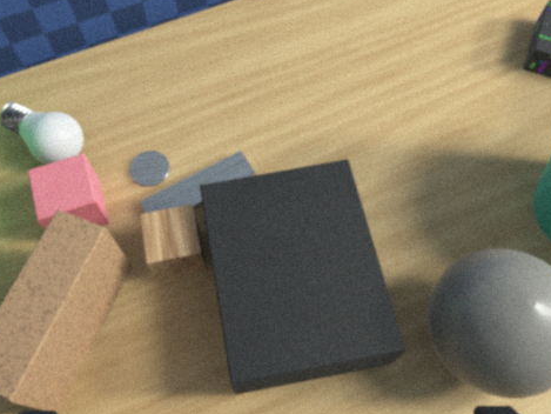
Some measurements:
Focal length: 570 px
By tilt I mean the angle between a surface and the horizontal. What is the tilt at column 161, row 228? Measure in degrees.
0
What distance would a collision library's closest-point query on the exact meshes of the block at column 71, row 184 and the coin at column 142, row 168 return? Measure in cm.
1.9
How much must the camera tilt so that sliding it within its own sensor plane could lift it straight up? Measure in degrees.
66
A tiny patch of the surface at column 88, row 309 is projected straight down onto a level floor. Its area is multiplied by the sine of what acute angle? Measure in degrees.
0
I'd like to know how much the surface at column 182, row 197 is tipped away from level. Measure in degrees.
0
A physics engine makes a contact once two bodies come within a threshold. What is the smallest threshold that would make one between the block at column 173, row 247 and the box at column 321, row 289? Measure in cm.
0.5
